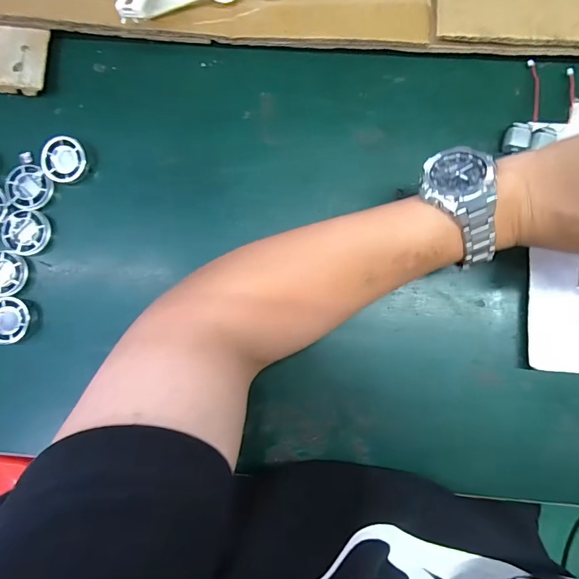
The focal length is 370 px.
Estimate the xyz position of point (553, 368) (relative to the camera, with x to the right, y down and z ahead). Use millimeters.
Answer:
(213, 63, 300)

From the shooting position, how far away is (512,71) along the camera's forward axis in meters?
0.326

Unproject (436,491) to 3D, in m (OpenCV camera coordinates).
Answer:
(0.114, 0.157, 0.289)

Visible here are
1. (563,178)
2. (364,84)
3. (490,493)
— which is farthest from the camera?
(364,84)

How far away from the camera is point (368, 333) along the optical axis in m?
0.314

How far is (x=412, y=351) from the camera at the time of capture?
12.33 inches

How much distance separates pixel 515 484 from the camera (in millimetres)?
299

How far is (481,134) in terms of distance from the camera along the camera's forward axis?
1.060 feet

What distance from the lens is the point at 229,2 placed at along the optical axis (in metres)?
0.324

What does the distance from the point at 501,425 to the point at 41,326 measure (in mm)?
399

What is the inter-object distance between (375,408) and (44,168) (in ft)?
1.158

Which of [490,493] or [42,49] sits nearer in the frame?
[490,493]

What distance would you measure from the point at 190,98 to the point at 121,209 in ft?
0.390

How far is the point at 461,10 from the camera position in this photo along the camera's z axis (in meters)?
0.311

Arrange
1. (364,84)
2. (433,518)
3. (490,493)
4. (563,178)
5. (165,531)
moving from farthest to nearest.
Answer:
(364,84), (490,493), (433,518), (563,178), (165,531)

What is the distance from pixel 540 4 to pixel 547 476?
390mm

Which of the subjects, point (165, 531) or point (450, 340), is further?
point (450, 340)

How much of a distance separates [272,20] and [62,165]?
22.4cm

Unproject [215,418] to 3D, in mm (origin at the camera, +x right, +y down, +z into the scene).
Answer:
(-41, 71, 205)

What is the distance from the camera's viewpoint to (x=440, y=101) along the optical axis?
0.333 m

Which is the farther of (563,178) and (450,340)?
(450,340)

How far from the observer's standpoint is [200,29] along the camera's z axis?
1.080ft

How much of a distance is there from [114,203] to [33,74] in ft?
0.445
